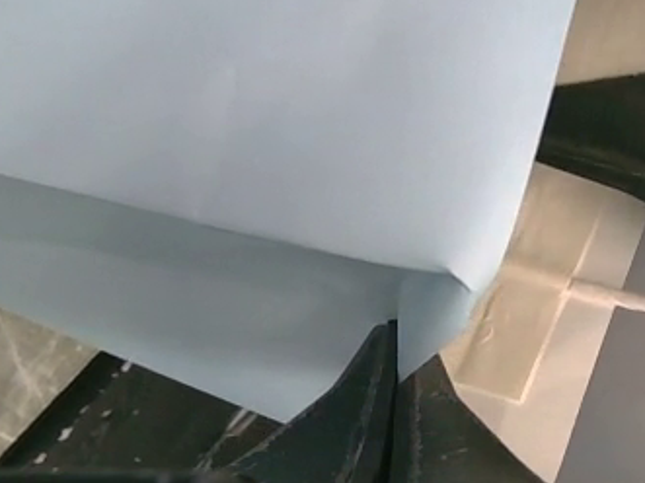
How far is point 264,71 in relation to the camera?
0.127 meters

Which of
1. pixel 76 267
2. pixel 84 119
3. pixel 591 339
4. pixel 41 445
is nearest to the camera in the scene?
pixel 84 119

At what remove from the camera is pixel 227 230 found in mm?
129

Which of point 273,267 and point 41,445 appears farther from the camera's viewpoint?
point 41,445

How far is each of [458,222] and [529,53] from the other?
0.028m

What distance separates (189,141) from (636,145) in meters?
0.103

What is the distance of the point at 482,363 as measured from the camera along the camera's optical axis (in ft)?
0.651

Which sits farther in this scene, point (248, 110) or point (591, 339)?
point (591, 339)

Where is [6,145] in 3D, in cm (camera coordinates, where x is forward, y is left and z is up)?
(14.1, 5.4, 1.7)

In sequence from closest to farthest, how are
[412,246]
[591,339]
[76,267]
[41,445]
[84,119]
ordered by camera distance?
[412,246]
[84,119]
[76,267]
[591,339]
[41,445]

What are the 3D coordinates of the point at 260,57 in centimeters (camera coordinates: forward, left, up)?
(12.7, 1.0, 3.0)

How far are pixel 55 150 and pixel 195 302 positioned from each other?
3.8cm

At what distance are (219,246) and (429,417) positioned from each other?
0.059 metres

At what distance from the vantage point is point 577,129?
0.586 ft

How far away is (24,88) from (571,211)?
14.0 cm

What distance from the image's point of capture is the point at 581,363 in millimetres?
195

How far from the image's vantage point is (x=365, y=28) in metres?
0.122

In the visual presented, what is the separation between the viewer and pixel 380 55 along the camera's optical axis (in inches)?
4.74

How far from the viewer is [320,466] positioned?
0.082 m

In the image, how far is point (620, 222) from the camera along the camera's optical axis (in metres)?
0.207

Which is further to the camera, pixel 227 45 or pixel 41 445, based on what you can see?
pixel 41 445

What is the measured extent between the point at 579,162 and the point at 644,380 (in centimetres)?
50.9

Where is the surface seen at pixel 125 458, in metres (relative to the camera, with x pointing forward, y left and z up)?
(0.365, 0.089, -0.100)
